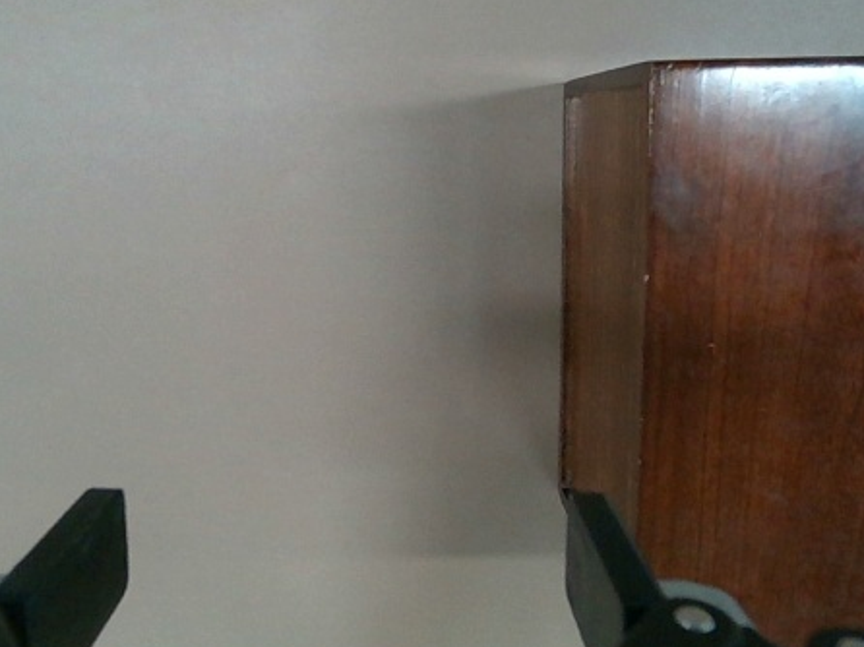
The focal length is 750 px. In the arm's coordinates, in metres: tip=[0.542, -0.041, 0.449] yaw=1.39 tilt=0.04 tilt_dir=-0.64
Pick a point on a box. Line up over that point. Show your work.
Box: at (814, 357)
Where the gripper would land: (391, 255)
Gap right in the picture ≈ 0.236 m
Gap up in the picture ≈ -0.032 m
Picture right, in the arm's axes = (cos(yaw), sin(yaw)) = (cos(1.39), sin(1.39)) = (0.180, 0.984)
Picture up, in the arm's axes = (-sin(yaw), cos(yaw)) = (-0.984, 0.180)
Move = gap right × picture right + gap up × picture up = 0.236 × (0.180, 0.984) + (-0.032) × (-0.984, 0.180) = (0.074, 0.226) m
Target = tip + move = (0.542, -0.041) + (0.074, 0.226) = (0.616, 0.185) m
Distance to move = √(0.074² + 0.226²) = 0.238 m
Lined up already (within 0.02 m)? 0.238 ≥ 0.02, so no
